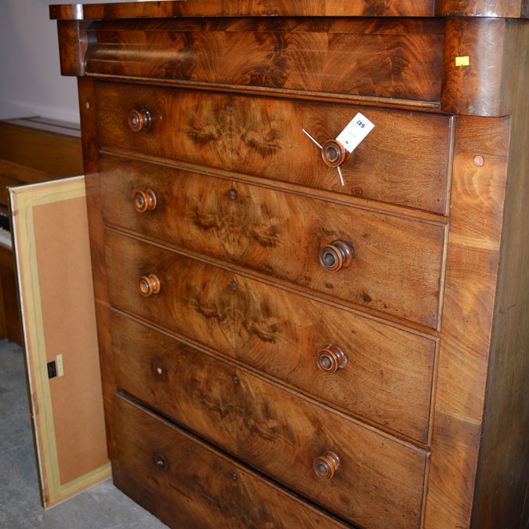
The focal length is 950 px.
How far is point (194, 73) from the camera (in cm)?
244.9
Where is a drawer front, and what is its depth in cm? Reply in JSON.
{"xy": [284, 142], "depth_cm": 230.3}
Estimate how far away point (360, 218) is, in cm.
219.6
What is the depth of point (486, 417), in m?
2.13
